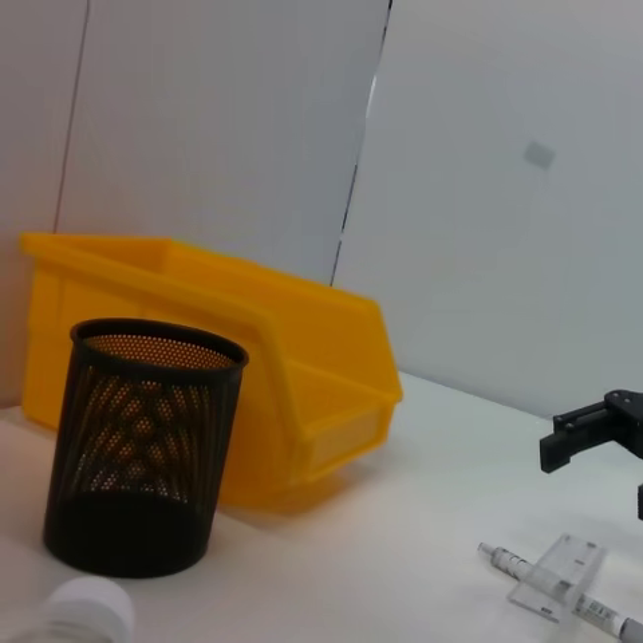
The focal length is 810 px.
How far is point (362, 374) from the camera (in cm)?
56.9
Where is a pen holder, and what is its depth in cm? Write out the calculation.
Location: (135, 462)
Edge pixels: (125, 578), (162, 324)
Size in the image = sqrt((162 - 125)^2 + (578 - 324)^2) = 257 px
Real size: about 12.9 cm
Depth = focal length * real size / size in the image = 810 * 12.9 / 257 = 40.7 cm
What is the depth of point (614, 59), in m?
0.812
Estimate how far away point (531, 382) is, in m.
0.864
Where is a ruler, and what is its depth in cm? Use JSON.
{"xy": [561, 580], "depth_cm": 46.0}
